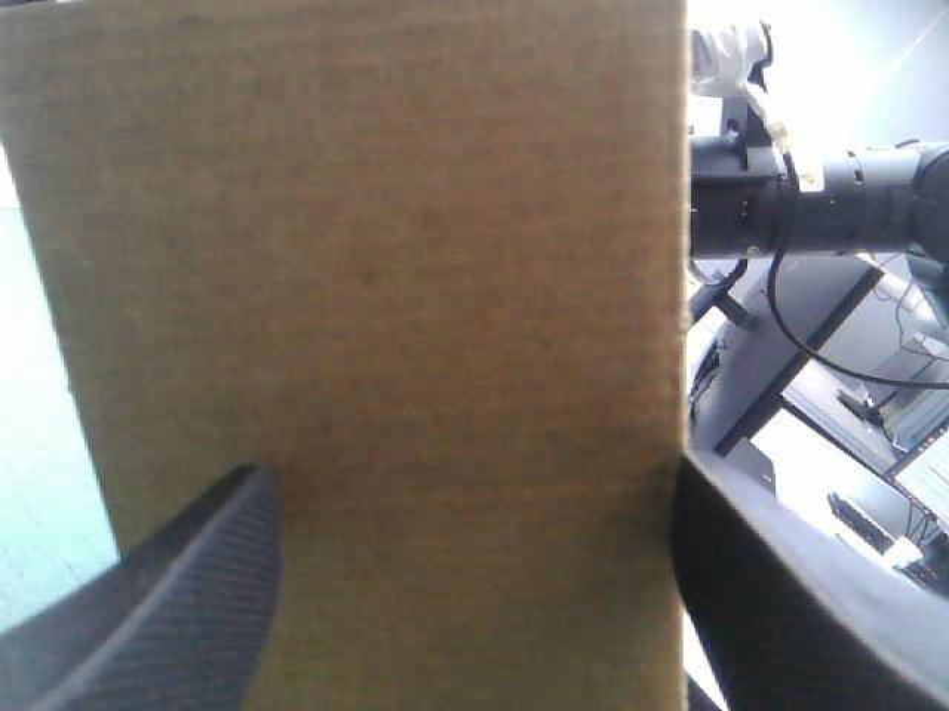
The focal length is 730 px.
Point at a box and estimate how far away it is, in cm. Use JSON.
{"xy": [372, 296], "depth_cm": 10.9}
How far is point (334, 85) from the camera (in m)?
0.101
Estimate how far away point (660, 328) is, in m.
0.109
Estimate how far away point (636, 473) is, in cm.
11.6
